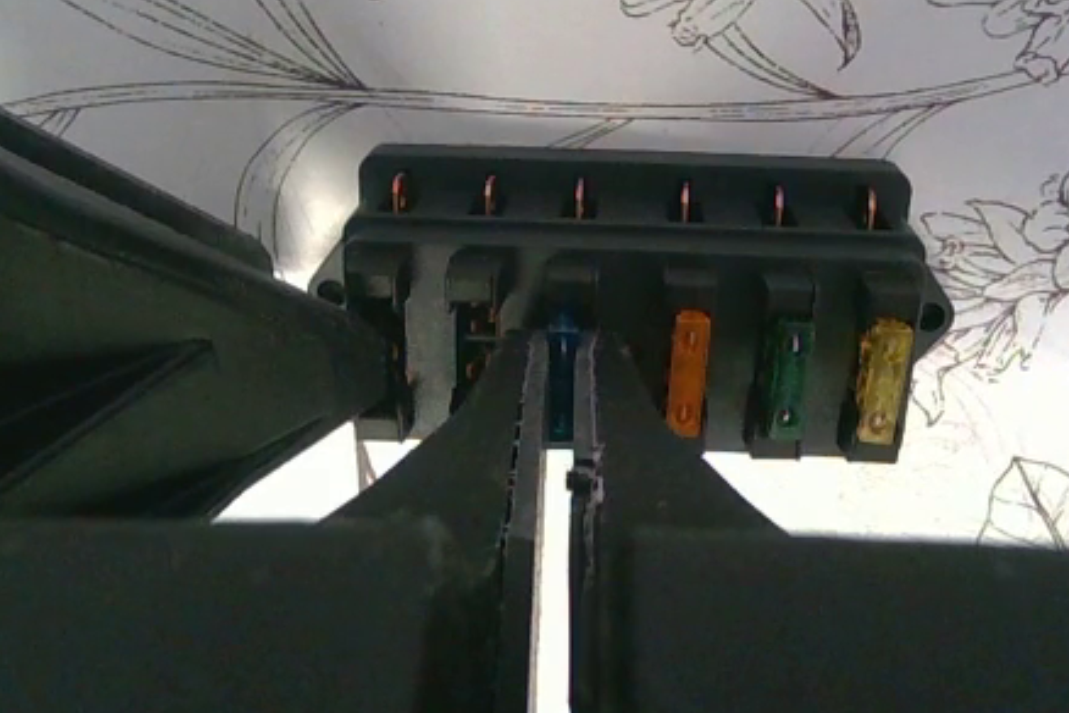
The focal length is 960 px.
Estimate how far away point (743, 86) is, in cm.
16.5
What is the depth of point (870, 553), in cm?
3.4
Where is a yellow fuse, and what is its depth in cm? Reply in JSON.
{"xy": [887, 345], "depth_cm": 14.3}
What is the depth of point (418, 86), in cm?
16.8
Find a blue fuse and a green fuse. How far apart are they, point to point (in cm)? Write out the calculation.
Blue fuse: at (560, 333), depth ≈ 14.1 cm
Green fuse: at (789, 355), depth ≈ 14.5 cm
Offset in the image plane ≈ 3.5 cm
Depth offset = 14.5 − 14.1 = 0.4 cm
Distance = √(offset in the image plane² + depth offset²) = √(3.5² + 0.4²) = 3.5 cm
